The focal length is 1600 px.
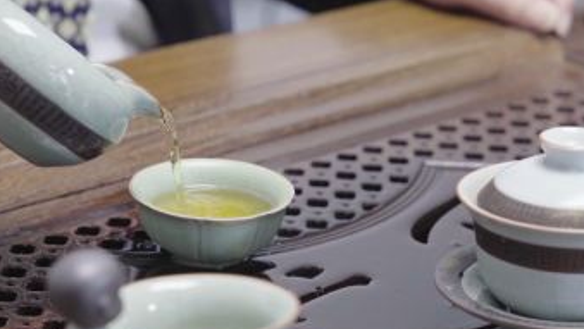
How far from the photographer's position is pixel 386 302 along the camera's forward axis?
1.04 meters

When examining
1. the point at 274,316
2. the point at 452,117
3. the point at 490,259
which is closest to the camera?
the point at 274,316

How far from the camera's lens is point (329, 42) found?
156 centimetres

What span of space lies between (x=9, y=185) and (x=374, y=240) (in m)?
0.28

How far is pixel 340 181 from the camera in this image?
1.24 metres

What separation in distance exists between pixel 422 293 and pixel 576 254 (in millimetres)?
163

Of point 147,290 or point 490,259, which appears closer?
point 147,290

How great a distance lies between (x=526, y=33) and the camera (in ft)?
5.24

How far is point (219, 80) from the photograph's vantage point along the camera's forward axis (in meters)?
1.44

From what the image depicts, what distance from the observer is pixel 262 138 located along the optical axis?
1.32 metres

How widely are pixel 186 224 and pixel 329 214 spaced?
0.17 m

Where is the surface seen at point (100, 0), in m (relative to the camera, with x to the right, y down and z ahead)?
(-0.23, -0.20, 1.93)

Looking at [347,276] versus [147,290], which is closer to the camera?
[147,290]

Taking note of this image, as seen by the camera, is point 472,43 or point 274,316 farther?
point 472,43

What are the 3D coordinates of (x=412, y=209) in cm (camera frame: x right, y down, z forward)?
(9, 3, 119)

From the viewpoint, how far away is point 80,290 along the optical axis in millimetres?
722

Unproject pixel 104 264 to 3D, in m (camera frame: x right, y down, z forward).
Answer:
(-0.09, 0.05, 0.73)

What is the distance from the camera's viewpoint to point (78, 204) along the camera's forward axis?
1186 mm

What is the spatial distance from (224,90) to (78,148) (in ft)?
1.37

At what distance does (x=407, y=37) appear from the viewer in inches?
62.3

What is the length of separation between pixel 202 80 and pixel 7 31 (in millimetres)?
461

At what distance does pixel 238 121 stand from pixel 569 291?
48 centimetres

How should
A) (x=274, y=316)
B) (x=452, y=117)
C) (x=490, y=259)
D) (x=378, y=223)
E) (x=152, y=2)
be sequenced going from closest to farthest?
(x=274, y=316), (x=490, y=259), (x=378, y=223), (x=452, y=117), (x=152, y=2)
